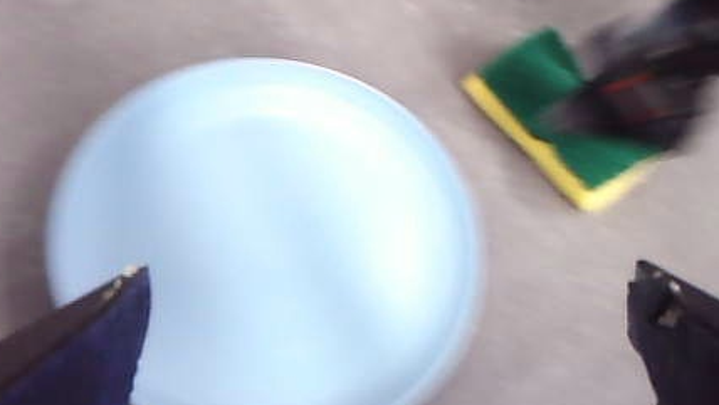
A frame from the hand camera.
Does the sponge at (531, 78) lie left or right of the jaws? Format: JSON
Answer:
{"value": "right"}
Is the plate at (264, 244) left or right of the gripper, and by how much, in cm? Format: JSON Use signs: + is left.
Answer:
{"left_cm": 6.3}
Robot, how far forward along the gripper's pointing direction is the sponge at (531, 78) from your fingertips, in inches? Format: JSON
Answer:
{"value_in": 12.3}
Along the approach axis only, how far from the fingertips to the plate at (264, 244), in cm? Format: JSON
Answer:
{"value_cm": 22.4}
